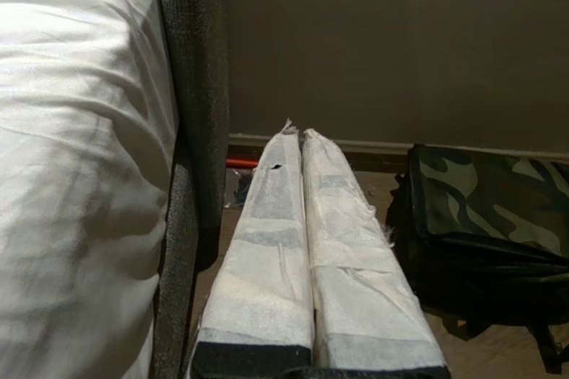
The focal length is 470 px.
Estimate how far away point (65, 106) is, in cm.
29.2
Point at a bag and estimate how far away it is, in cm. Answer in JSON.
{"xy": [508, 239], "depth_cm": 68.5}
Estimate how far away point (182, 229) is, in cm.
57.3
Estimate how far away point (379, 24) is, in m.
0.742
